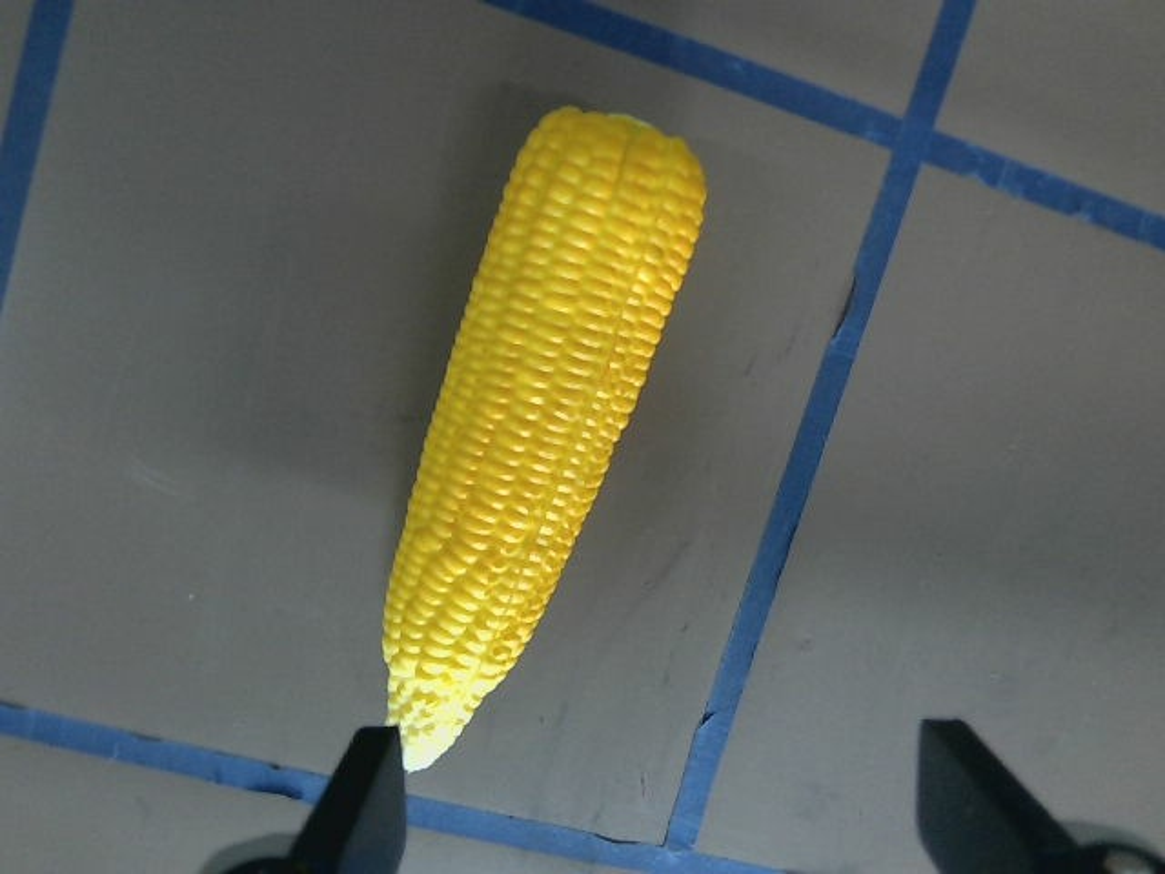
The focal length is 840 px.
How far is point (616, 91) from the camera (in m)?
0.24
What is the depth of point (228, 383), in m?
0.24
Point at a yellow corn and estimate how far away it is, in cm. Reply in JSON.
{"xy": [596, 226], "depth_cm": 20.0}
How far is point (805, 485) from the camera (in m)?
0.26
